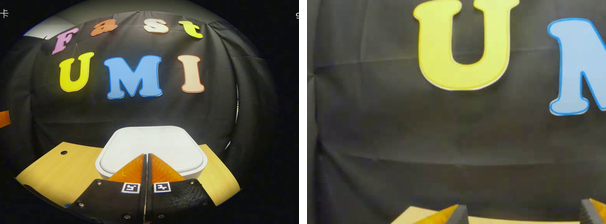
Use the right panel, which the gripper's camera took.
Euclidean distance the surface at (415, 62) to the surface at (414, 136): 29.7 cm.
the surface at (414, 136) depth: 88.5 cm.
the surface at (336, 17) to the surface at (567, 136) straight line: 111.6 cm.
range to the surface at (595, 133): 70.4 cm.
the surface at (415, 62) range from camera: 86.6 cm.
